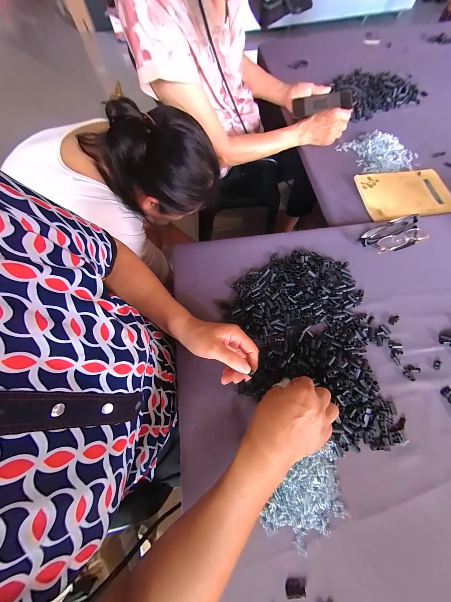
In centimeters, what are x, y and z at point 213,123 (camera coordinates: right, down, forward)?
(-2.8, -42.3, 47.1)

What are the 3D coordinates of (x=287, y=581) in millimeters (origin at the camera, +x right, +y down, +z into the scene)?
(79, 357, 251)

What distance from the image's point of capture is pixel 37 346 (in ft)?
0.55

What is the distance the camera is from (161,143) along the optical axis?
1.152ft

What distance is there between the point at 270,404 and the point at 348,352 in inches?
6.99

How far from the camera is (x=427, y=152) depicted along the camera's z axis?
1.734 ft

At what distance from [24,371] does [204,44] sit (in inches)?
26.32

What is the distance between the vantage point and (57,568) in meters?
0.16

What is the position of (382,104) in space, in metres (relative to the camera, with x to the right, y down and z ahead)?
(0.482, -0.603, 0.606)

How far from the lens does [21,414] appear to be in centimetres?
15.1

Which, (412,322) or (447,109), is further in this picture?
(447,109)

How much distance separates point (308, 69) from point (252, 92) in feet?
1.99

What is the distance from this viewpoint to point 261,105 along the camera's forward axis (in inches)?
24.64

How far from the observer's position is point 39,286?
0.17 meters

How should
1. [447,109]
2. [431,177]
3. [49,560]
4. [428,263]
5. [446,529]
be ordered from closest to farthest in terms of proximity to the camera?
[49,560]
[446,529]
[428,263]
[431,177]
[447,109]

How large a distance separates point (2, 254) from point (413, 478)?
0.55 meters

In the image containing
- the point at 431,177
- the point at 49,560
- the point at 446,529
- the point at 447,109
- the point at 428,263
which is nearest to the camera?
the point at 49,560

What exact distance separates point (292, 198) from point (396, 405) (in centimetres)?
80.6

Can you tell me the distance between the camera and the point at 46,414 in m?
0.17

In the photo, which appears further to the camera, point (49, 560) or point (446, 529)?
point (446, 529)

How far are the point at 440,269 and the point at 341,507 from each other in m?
0.46

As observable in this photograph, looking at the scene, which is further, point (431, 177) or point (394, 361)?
point (431, 177)

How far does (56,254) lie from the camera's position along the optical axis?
0.610 ft
